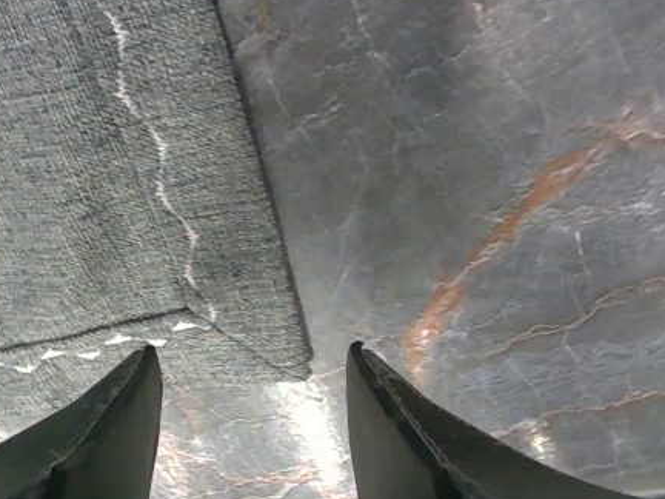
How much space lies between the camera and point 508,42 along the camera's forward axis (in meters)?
0.126

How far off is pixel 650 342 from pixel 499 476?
0.105m

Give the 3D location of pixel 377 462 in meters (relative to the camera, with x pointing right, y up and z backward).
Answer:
(0.008, -0.037, -0.114)

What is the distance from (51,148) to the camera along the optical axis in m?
0.138

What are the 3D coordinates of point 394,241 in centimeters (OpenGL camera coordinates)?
(1.4, 0.2, -15.2)

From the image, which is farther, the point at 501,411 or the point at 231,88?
the point at 501,411

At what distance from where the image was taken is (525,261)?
0.155 meters

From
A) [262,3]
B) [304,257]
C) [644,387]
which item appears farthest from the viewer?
[644,387]

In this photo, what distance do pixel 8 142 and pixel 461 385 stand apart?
0.414 ft

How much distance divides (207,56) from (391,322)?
7.8cm

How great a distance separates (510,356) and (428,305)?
2.7cm

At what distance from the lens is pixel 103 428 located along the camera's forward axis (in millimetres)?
93

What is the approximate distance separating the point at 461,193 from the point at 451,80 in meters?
0.025

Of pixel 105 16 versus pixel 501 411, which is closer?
pixel 105 16

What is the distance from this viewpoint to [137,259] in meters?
0.155

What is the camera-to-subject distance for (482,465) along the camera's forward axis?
0.084 m

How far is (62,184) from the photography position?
0.143 meters

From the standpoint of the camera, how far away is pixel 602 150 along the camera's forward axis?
0.139 m

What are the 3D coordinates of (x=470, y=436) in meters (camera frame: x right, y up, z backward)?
(0.020, -0.027, -0.097)

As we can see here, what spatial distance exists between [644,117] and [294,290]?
81 mm

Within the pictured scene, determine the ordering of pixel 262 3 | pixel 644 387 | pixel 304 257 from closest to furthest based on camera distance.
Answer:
1. pixel 262 3
2. pixel 304 257
3. pixel 644 387

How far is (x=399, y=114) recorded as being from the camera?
135 millimetres

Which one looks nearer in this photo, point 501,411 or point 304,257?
point 304,257
